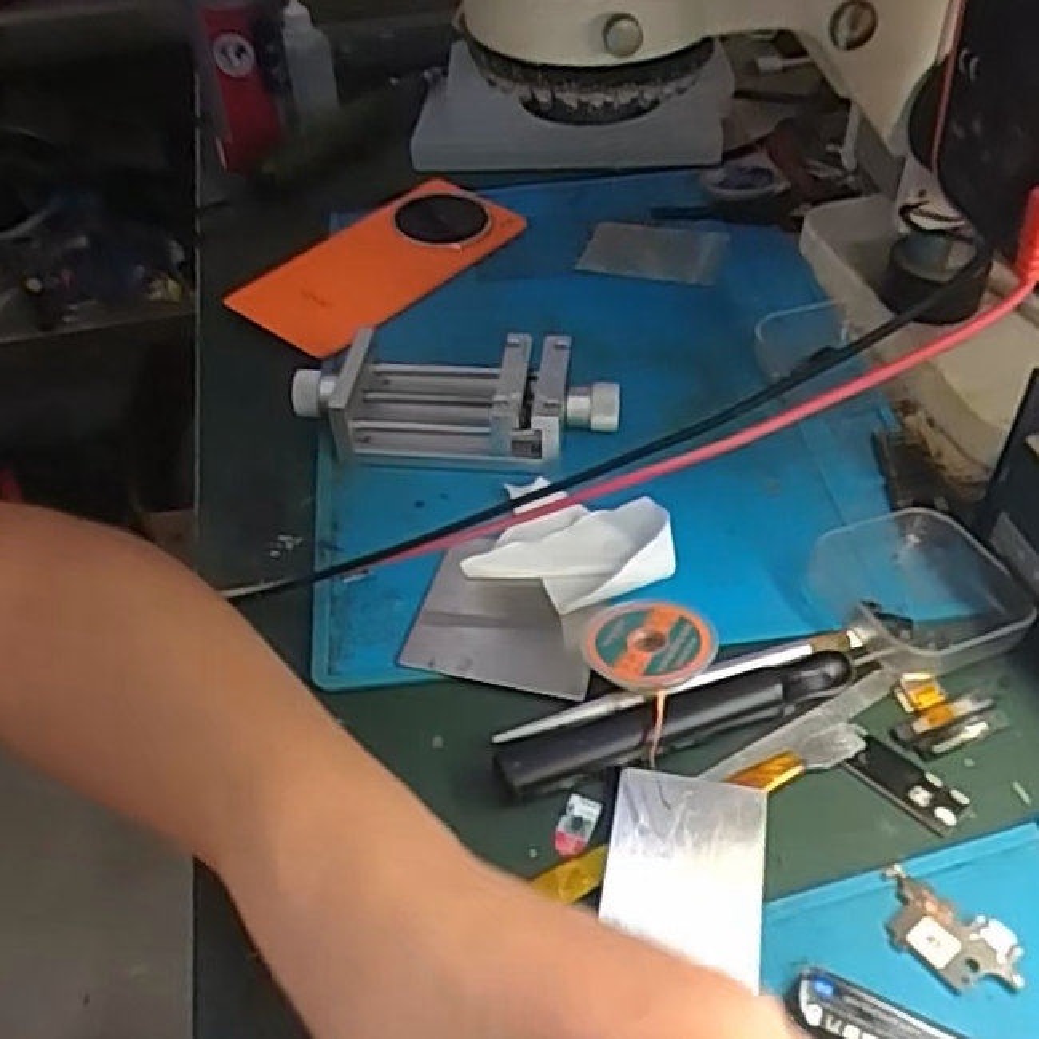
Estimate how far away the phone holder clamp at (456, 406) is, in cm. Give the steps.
Edges: (290, 397), (621, 401)
Physical size parallel to the image plane: about 14.3 cm
Size in pixels = sqrt((621 - 290)^2 + (401 - 397)^2) = 331 px
Focal length: about 1020 px
Distance = focal length * physical size / size in pixels = 1020 * 14.3 / 331 = 44.1 cm
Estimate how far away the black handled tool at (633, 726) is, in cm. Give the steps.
Edges: (496, 777), (854, 674)
Physical size parallel to the image plane: about 12.2 cm
Size in pixels = sqrt((854 - 496)^2 + (777 - 674)^2) = 373 px
Distance = focal length * physical size / size in pixels = 1020 * 12.2 / 373 = 33.4 cm
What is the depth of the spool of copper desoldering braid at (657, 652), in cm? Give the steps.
Edges: (581, 645), (717, 645)
Physical size parallel to the image plane: about 4.7 cm
Size in pixels = 717 - 581 = 136 px
Distance = focal length * physical size / size in pixels = 1020 * 4.7 / 136 = 35.2 cm
